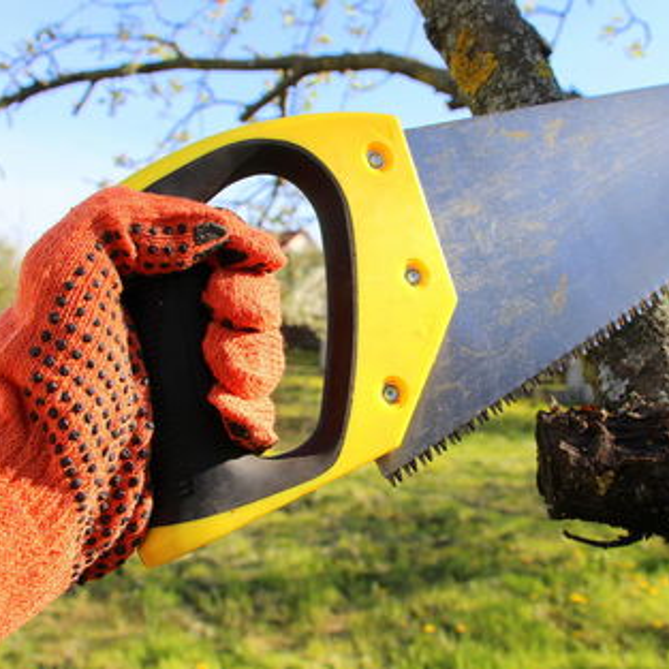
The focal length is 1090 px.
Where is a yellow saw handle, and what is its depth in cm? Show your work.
Location: (360, 323)
Edges: (163, 563), (377, 114)
Apparent size = √((377 − 163)² + (563 − 114)²) = 497 px
Actual size ≈ 20.1 cm
Distance from the camera = focal length × actual size / apparent size = 1090 × 20.1 / 497 = 44.1 cm
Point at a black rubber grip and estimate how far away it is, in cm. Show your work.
Location: (184, 366)
Edges: (206, 516), (274, 144)
Apparent size = √((274 − 206)² + (516 − 144)²) = 378 px
Actual size ≈ 14.3 cm
Distance from the camera = focal length × actual size / apparent size = 1090 × 14.3 / 378 = 41.2 cm
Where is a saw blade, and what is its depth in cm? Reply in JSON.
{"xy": [614, 212], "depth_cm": 50.5}
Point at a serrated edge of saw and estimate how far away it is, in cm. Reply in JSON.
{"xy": [646, 302], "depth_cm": 49.6}
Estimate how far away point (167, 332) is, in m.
0.407
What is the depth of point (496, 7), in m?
0.545
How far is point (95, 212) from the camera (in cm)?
38.3
